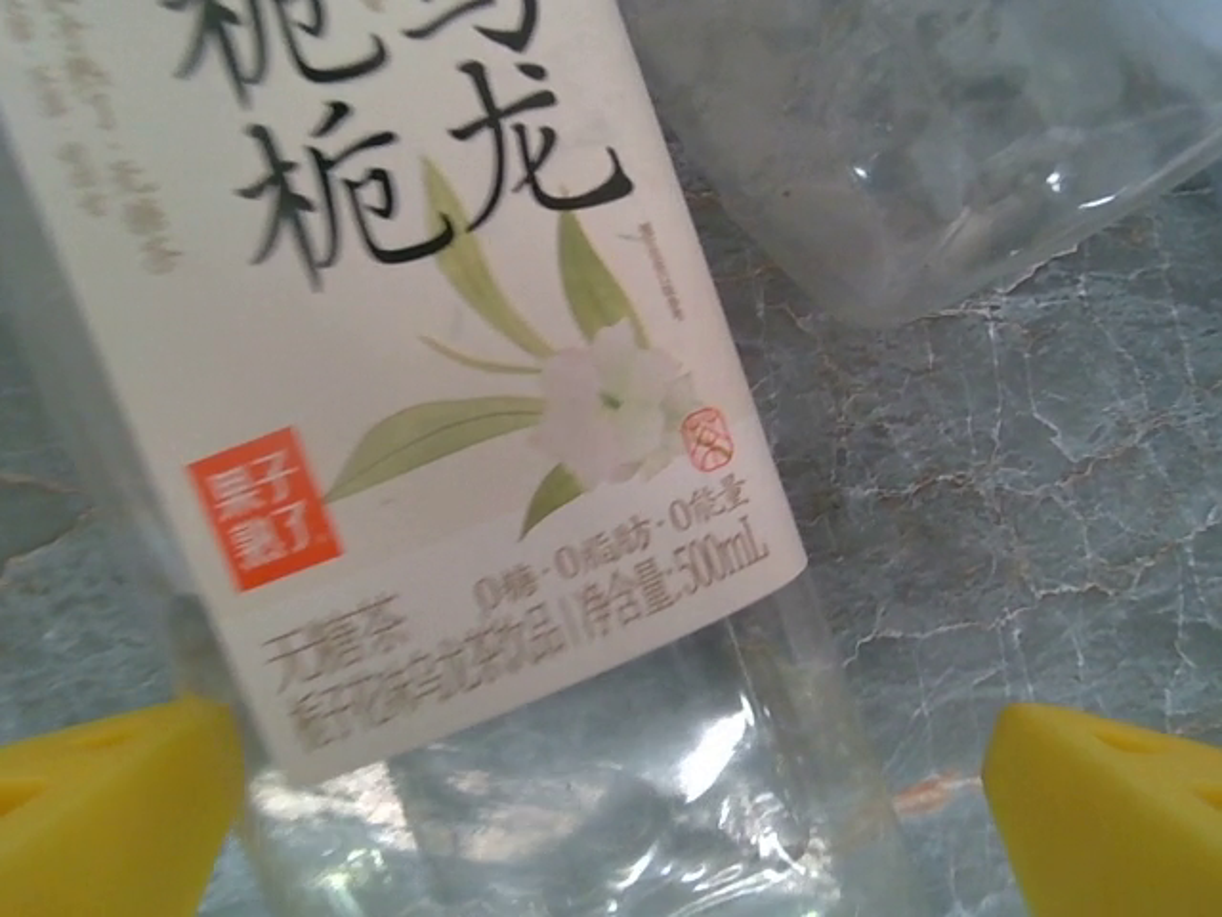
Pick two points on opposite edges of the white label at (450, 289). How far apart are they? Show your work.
Real span ≈ 5.8 cm
Endpoints: (119, 405), (687, 207)
Span in the image = √((687 − 119)² + (405 − 207)²) = 602 px
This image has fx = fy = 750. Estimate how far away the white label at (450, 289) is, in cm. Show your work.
Depth = focal length × real span ÷ span in the image = 750 × 5.8 ÷ 602 = 7.2 cm
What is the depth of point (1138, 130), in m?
0.13
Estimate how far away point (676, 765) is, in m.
0.13
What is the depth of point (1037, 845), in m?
0.08
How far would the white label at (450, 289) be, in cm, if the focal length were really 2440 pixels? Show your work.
Depth = focal length × real span ÷ span in the image = 2440 × 5.8 ÷ 602 = 23.5 cm
